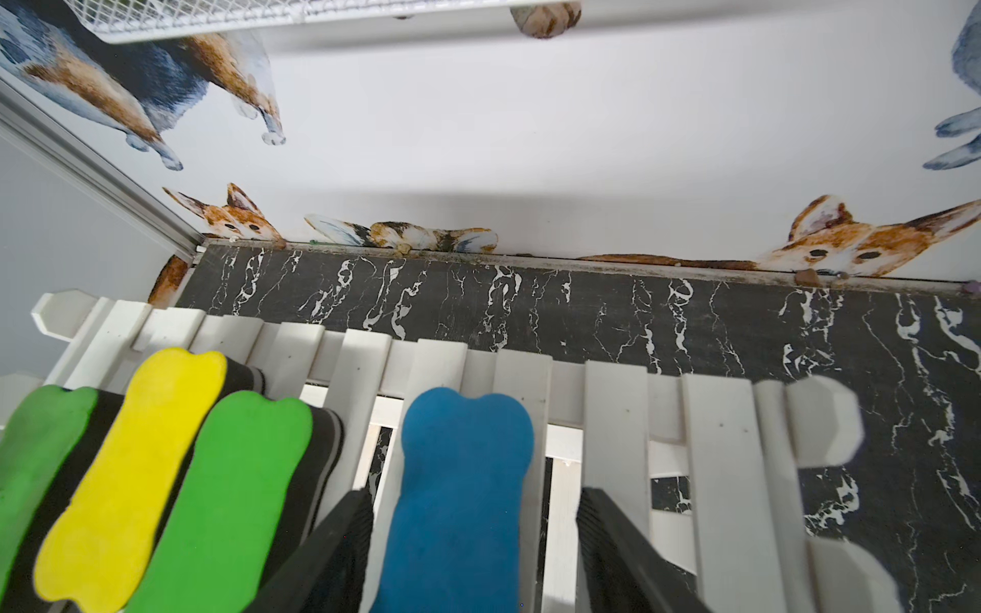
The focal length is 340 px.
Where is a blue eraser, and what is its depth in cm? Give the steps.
Pixel: (462, 477)
Edges: (398, 499), (520, 510)
Span in the image = sqrt((520 - 398)^2 + (510 - 499)^2) = 122 px
Real span ≈ 3.4 cm
Distance from the camera = focal length * real span / span in the image = 340 * 3.4 / 122 = 9.5 cm
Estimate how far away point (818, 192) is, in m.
0.333
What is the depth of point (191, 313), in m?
0.158
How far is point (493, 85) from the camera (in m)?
0.304
